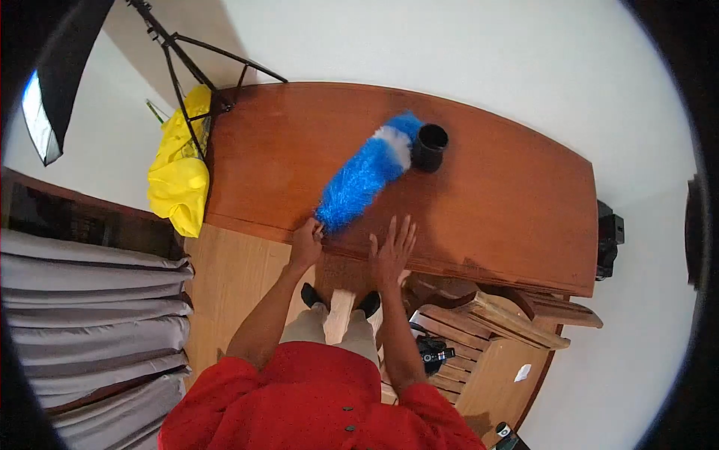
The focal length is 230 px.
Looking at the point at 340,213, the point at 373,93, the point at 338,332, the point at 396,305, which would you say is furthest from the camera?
the point at 338,332

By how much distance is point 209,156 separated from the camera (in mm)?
717

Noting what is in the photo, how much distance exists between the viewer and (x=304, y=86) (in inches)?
28.10

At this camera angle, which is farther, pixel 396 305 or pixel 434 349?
pixel 434 349

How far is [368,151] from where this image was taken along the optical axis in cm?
60.0

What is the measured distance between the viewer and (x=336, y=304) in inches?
53.24

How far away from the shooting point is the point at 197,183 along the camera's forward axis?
0.637m

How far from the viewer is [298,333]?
0.688 m

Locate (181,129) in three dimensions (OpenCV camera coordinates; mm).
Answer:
(-615, -373, 607)

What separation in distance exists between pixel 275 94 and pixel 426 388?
100.1 centimetres

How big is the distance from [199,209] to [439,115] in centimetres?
84.8

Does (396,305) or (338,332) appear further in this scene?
(338,332)

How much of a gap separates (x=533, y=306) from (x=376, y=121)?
75.0 cm

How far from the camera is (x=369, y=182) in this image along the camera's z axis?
1.935ft

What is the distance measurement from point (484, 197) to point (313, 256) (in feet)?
1.663

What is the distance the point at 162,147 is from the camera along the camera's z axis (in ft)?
1.954

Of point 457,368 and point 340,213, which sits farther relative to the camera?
point 457,368

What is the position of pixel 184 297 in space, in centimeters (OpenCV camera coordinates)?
(-128.6, 50.2, 139.3)

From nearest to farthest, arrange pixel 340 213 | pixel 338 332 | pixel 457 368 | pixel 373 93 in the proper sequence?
pixel 340 213 → pixel 373 93 → pixel 457 368 → pixel 338 332

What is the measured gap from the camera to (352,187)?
1.921 feet

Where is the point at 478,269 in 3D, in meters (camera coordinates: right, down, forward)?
(0.368, 0.108, 0.594)

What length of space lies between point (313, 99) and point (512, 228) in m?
0.789

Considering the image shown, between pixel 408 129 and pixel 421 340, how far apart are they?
2.617ft
